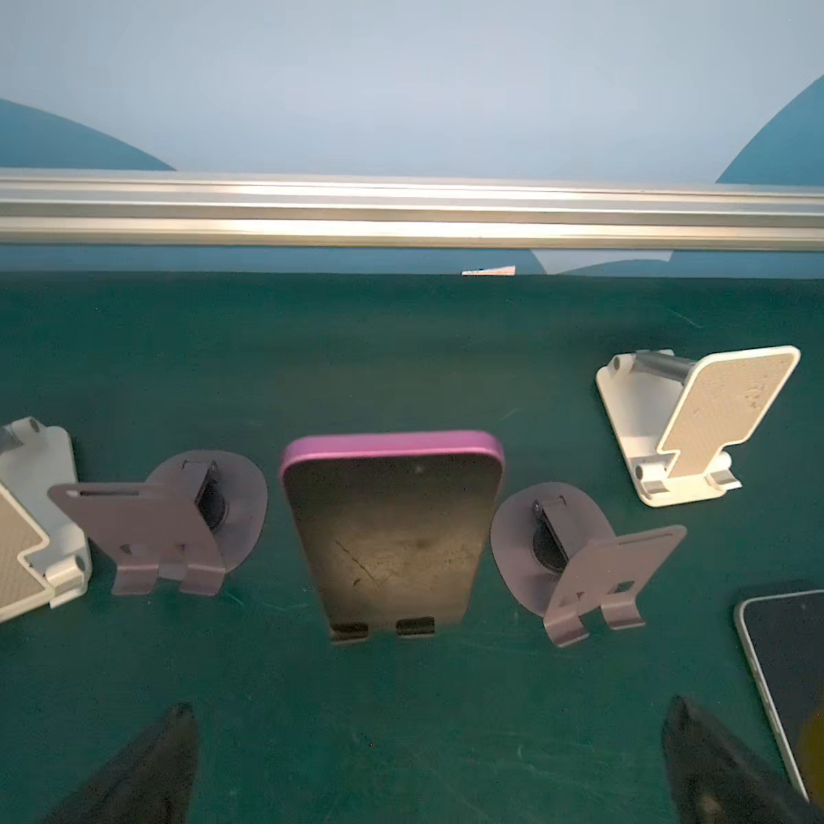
1. What planar move lines the claw up with the purple phone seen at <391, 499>, no forward motion? Answer in a sentence.
Aligning the claw with the purple phone in the tool frame takes 0.4 in to the left and 0.3 in up.
2. The purple stand seen at <176, 527>, left of the hand or right of it? Answer in a sentence.
In this image, the purple stand seen at <176, 527> sits on the gripper's left.
